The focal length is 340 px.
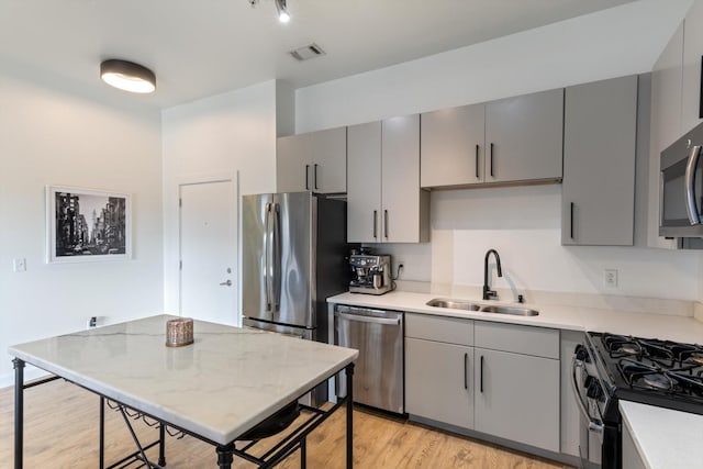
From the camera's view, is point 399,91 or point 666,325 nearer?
point 666,325

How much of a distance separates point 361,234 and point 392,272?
1.58ft

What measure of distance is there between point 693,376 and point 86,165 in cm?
481

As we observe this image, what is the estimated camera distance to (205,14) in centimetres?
239

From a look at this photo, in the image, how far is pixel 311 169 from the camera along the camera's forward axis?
314cm

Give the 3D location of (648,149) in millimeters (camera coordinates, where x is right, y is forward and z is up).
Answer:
(1729, 1989, 492)

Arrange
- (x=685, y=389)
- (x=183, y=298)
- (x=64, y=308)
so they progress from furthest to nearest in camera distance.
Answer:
(x=183, y=298) → (x=64, y=308) → (x=685, y=389)

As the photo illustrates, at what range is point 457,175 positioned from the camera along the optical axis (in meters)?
2.52

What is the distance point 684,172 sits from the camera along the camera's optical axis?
1278 mm

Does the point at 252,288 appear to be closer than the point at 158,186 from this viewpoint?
Yes

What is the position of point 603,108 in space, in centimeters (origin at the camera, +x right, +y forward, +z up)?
(153, 208, 77)

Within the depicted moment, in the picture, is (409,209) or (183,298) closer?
(409,209)

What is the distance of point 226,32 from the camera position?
8.55ft

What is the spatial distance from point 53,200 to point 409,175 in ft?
11.2

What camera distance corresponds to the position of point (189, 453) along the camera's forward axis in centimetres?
219

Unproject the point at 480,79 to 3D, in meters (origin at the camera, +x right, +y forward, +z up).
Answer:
(1.04, 2.76, 1.25)

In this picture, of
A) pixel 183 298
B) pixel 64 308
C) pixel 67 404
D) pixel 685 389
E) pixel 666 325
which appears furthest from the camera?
pixel 183 298

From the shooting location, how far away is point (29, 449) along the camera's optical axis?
2215 mm

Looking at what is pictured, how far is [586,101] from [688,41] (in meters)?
0.56

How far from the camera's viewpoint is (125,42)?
2.74m

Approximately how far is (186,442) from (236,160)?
2578 mm

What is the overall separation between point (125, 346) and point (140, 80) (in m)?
2.65

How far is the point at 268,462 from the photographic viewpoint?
109 cm
